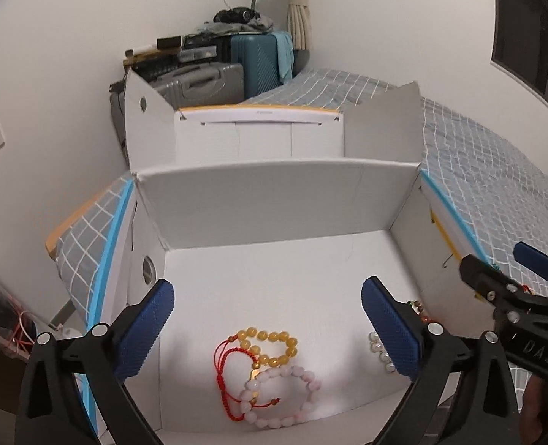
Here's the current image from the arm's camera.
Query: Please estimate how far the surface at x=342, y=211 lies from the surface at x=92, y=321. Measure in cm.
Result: 27.9 centimeters.
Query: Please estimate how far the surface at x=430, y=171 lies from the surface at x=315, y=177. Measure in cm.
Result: 46.9 centimeters.
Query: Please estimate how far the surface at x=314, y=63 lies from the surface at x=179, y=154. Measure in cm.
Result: 105.6 centimeters.
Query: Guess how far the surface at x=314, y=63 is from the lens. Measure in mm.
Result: 1044 millimeters.
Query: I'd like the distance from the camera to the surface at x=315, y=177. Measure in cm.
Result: 23.8 centimeters.
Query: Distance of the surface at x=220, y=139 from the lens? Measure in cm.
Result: 41.1 centimeters.
